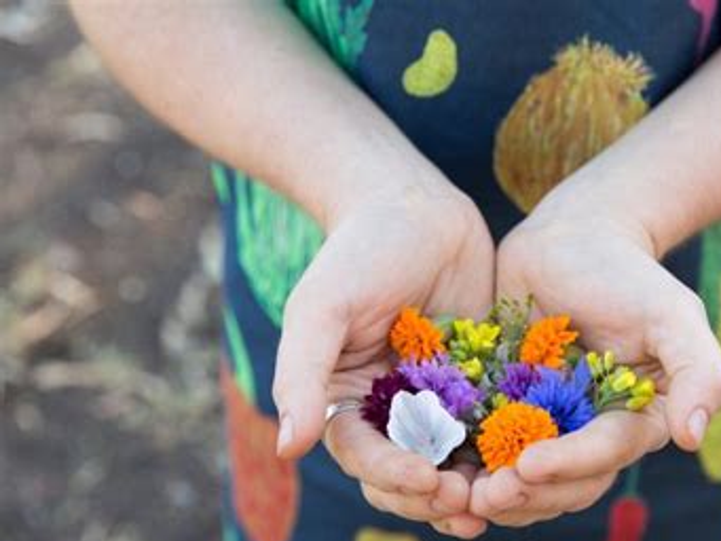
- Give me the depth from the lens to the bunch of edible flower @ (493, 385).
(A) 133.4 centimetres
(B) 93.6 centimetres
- (B)
